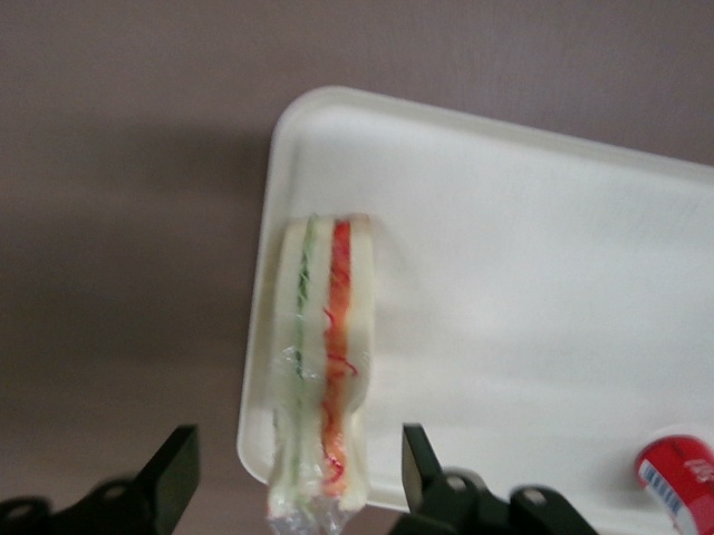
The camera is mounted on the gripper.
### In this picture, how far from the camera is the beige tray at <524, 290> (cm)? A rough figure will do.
~26 cm

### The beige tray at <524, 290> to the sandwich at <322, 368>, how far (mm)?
~136 mm

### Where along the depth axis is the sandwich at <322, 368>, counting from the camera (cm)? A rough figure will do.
~20 cm

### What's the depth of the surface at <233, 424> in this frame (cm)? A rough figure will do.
~30 cm

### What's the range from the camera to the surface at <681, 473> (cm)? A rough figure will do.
~27 cm

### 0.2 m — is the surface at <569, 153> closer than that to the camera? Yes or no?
no

